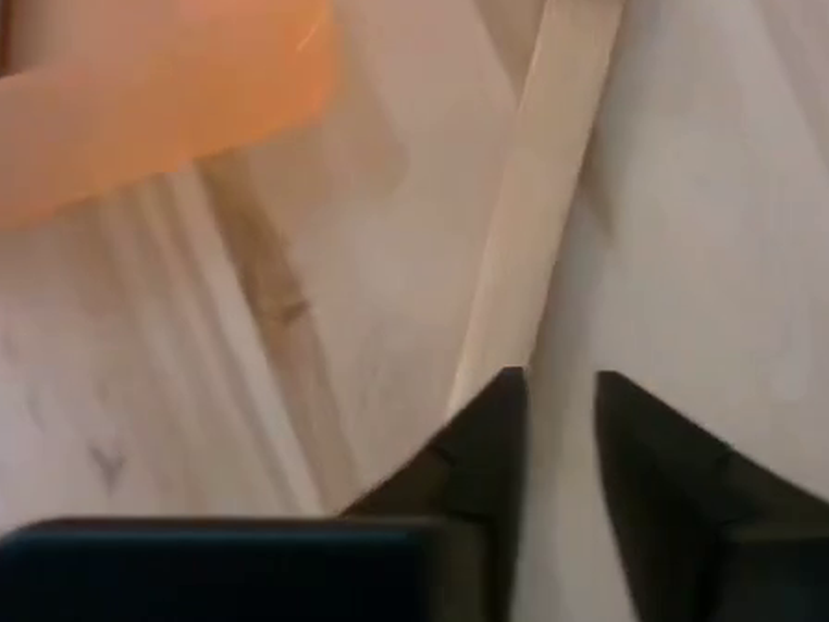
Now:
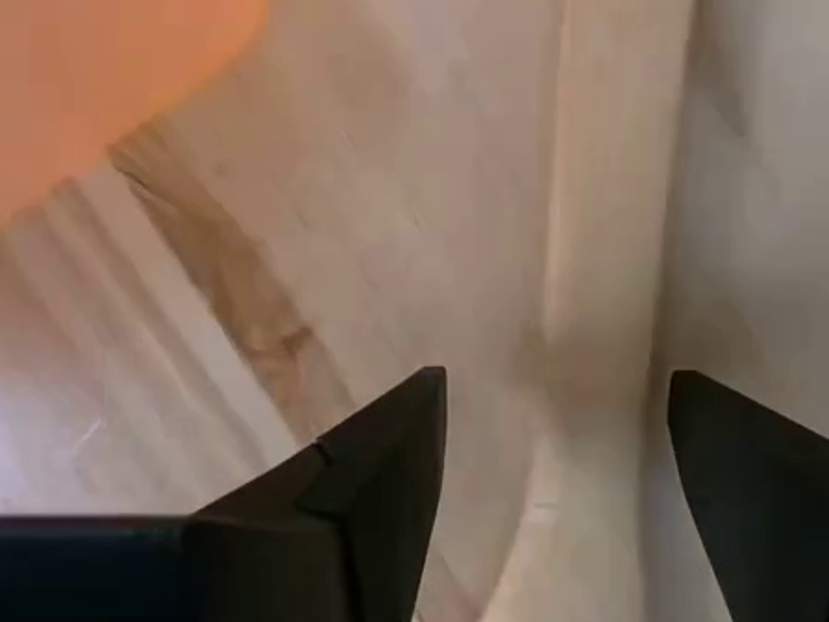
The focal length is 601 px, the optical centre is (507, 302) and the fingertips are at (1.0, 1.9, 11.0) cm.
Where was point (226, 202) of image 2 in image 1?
[270, 212]
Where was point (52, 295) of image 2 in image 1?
[123, 250]
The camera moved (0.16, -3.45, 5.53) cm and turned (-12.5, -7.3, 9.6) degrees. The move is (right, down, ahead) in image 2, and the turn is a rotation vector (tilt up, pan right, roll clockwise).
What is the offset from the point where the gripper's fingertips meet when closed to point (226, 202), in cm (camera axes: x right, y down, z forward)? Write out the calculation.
Match in image 1: (270, 212)
Lens distortion: small
With the camera's turn undone = (270, 212) rotated by (12.5, 7.3, -9.6) degrees = (323, 115)
Parallax in x = 323 - 226 = 97 px
Pixels from centre = 323 - 507 = -184 px
Depth = (focal length · move right - pixels from centre · move ahead) / parallax = (601 · 0.16 - (-184) · 5.53) / 97 = (96.16 - (-1017.52)) / 97 = 1113.68 / 97 = 11.5 cm
Right of the camera = (x - centre x) · depth / focal length = (226 - 507) · 11.5 / 601 = -5.4 cm
Down from the camera = (y - centre y) · depth / focal length = (202 - 302) · 11.5 / 601 = -1.9 cm
Offset = (right, down, depth) - fingertips = (-5.4, -1.9, 11.5) - (1.0, 1.9, 11.0) = (-6.4, -3.8, 0.5) cm
Is that point where the fingertips would close? no
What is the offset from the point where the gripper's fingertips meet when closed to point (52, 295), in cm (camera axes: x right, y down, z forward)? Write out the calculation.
Match in image 1: (123, 250)
Lens distortion: small
With the camera's turn undone = (123, 250) rotated by (12.5, 7.3, -9.6) degrees = (200, 180)
Parallax in x = 200 - 52 = 148 px
Pixels from centre = 200 - 507 = -307 px
Depth = (focal length · move right - pixels from centre · move ahead) / parallax = (601 · 0.16 - (-307) · 5.53) / 148 = (96.16 - (-1697.71)) / 148 = 1793.87 / 148 = 12.1 cm
Right of the camera ≈ -9.3 cm
Down from the camera ≈ -0.1 cm
Offset = (right, down, depth) - fingertips = (-9.3, -0.1, 12.1) - (1.0, 1.9, 11.0) = (-10.3, -2.0, 1.1) cm
Is that point where the fingertips would close? no
